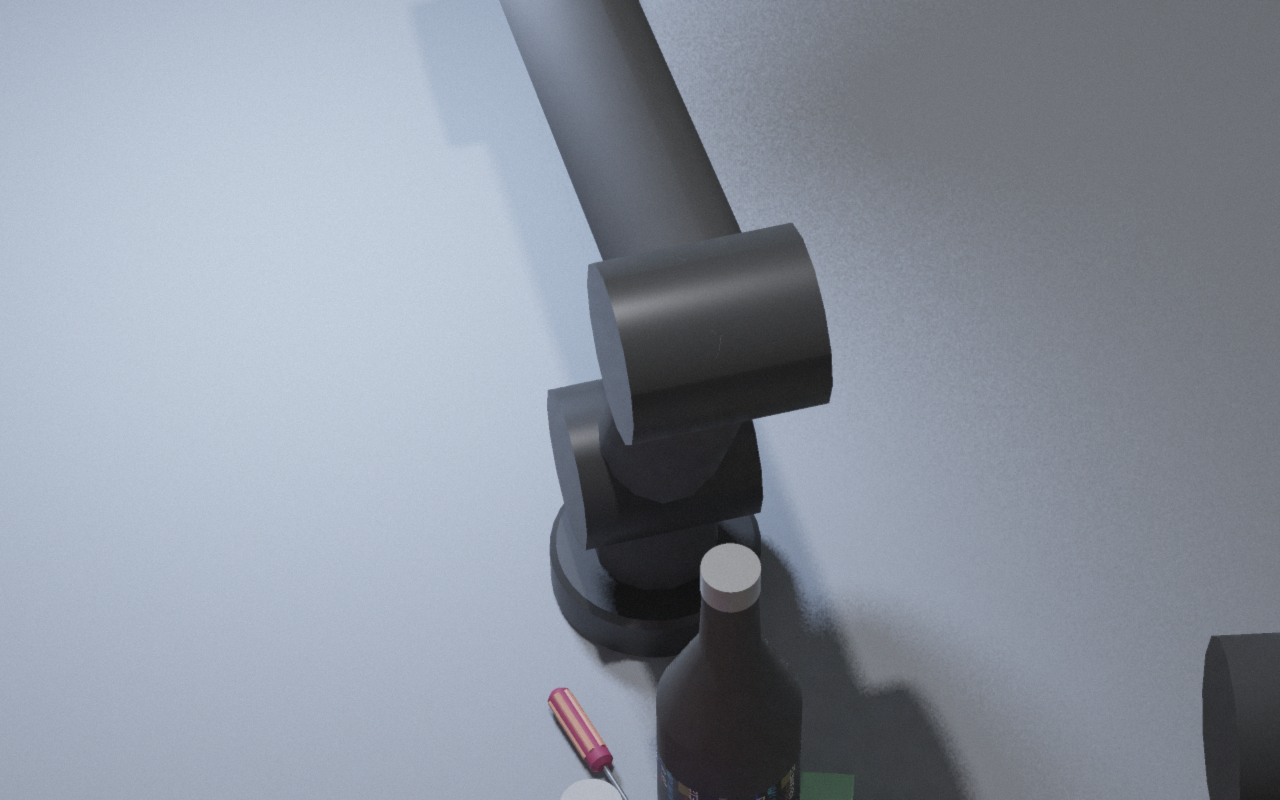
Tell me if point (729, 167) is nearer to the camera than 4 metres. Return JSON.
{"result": true}

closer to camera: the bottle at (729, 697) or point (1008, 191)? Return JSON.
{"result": "bottle at (729, 697)"}

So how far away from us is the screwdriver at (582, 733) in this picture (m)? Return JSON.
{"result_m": 2.23}

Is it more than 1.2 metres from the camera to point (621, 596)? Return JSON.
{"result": true}

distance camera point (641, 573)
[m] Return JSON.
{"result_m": 2.26}

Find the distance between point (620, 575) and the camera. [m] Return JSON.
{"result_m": 2.27}

